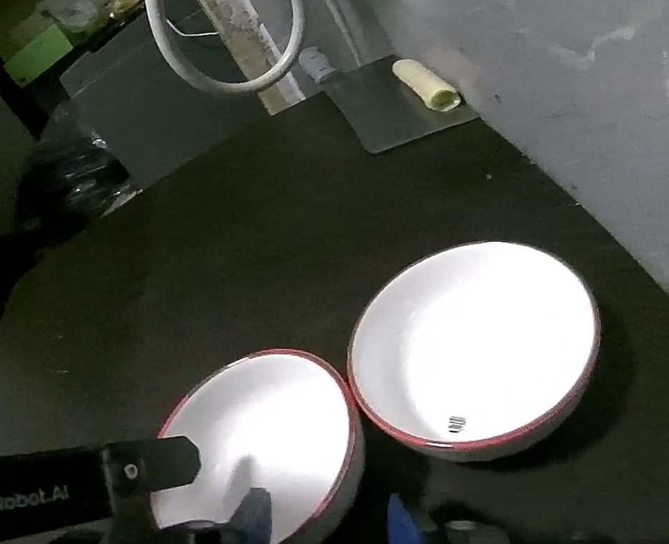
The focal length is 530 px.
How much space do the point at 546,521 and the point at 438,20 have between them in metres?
0.308

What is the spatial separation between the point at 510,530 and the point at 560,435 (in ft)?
0.129

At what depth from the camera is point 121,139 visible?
42.77 inches

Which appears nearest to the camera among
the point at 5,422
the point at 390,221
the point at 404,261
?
the point at 404,261

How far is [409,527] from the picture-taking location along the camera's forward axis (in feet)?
0.347

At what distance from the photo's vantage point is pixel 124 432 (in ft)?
0.896

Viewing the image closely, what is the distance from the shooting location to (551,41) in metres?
0.203

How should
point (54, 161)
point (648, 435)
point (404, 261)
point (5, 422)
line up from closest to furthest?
point (648, 435) < point (404, 261) < point (5, 422) < point (54, 161)

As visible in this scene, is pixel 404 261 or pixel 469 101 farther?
pixel 469 101

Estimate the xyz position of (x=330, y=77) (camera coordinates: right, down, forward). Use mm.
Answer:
(-3, -192, 495)

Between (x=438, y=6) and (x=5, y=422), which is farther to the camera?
(x=5, y=422)

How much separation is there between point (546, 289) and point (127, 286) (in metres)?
0.318

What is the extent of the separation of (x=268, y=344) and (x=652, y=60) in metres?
0.221

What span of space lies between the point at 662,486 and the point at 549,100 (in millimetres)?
182

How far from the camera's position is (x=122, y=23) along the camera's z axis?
985mm

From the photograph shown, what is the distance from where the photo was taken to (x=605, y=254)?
0.221 meters

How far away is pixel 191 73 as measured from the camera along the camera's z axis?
0.583m

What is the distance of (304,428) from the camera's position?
0.181m

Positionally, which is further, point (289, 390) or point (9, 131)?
point (9, 131)

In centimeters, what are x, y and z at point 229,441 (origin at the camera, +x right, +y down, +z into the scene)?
(-4.0, 6.3, 18.8)

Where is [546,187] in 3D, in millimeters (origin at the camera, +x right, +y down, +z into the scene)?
(114, -50, 271)

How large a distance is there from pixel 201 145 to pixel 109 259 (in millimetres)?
755

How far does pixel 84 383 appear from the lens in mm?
328
